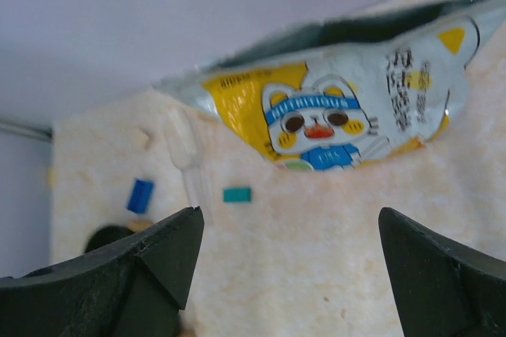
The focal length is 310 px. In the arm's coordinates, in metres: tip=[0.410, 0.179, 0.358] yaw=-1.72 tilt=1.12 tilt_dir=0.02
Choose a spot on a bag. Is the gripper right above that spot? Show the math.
Bag: at (342, 93)
Going straight down, the gripper lands at: (362, 232)
Error right in the picture ≈ 0.010 m, ignoring height (the point only appears left of the landing spot because of the viewpoint)
Error up in the picture ≈ 0.121 m
Picture right, in the arm's axes = (cos(yaw), sin(yaw)) = (cos(-1.72), sin(-1.72)) = (-0.149, -0.989)
Picture up, in the arm's axes = (-sin(yaw), cos(yaw)) = (0.989, -0.149)
Move = error right × picture right + error up × picture up = 0.010 × (-0.149, -0.989) + 0.121 × (0.989, -0.149) = (0.118, -0.028) m
New position = tip + move = (0.410, 0.179) + (0.118, -0.028) = (0.528, 0.151) m
Distance to move = √(0.118² + (-0.028)²) = 0.121 m
Lined up (within 0.02 m)? 0.121 ≥ 0.02, so no
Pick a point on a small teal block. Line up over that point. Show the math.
Small teal block: at (237, 194)
Going straight down, the gripper lands at: (362, 232)
Error right in the picture ≈ -0.211 m
Error up in the picture ≈ 0.064 m
Picture right, in the arm's axes = (cos(yaw), sin(yaw)) = (cos(-1.72), sin(-1.72)) = (-0.149, -0.989)
Picture up, in the arm's axes = (-sin(yaw), cos(yaw)) = (0.989, -0.149)
Move = error right × picture right + error up × picture up = -0.211 × (-0.149, -0.989) + 0.064 × (0.989, -0.149) = (0.095, 0.199) m
New position = tip + move = (0.410, 0.179) + (0.095, 0.199) = (0.505, 0.378) m
Distance to move = √(0.095² + 0.199²) = 0.221 m
Lined up before the move (within 0.02 m)? 0.221 ≥ 0.02, so no
